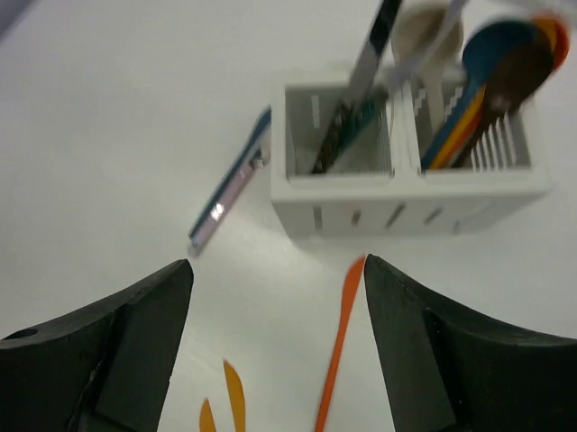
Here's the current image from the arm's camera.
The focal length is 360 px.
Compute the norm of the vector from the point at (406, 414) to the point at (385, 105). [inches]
8.5 in.
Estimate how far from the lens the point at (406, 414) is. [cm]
9.7 cm.
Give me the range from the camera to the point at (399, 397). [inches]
4.0 in.
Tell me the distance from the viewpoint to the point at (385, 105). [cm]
25.9 cm.
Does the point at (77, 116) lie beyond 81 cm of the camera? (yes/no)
No.
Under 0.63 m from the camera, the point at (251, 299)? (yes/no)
Yes.
